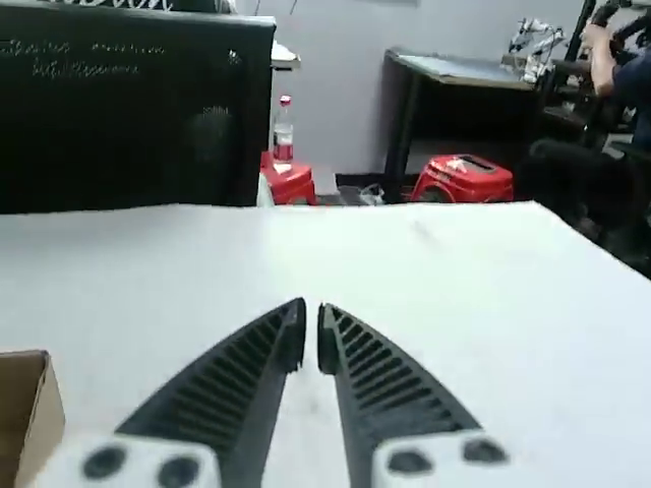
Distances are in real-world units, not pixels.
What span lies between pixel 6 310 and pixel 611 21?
184.1 cm

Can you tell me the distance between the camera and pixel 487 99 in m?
2.094

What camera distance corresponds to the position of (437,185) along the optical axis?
161.4cm

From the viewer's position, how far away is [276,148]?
137.1cm

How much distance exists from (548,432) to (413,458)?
9.87 inches

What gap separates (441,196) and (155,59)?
130.2 cm

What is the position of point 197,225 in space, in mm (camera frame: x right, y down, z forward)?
(-135, -19, 447)

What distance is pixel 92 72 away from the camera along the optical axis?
0.428 meters

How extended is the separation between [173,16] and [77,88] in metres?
0.126

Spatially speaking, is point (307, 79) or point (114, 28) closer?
point (114, 28)

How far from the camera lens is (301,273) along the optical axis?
1.306 ft

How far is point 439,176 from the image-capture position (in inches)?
62.93

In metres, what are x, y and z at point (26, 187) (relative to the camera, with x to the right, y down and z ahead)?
(-0.339, -0.062, 0.503)

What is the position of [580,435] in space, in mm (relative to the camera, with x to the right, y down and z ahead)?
(148, 116, 279)

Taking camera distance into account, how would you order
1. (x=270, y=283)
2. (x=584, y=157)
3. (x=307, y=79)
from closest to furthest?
(x=270, y=283) → (x=584, y=157) → (x=307, y=79)

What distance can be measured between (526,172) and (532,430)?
5.102 feet

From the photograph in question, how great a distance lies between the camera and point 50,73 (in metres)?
0.418

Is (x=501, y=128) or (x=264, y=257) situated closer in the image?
(x=264, y=257)

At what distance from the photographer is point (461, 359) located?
0.328m

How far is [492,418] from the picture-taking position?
11.18 inches

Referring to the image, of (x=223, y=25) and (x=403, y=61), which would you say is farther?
(x=403, y=61)

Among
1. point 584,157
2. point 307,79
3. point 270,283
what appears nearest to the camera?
point 270,283

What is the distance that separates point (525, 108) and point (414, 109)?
50.2 cm
